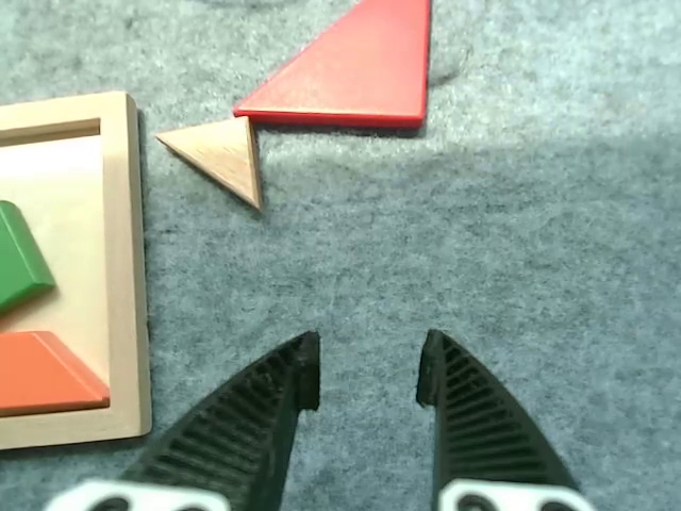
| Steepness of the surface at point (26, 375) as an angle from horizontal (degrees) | 4 degrees |
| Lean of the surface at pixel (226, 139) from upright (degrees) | 86 degrees |
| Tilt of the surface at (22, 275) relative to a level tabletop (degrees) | 1 degree |
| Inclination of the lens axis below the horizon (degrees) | 80 degrees |
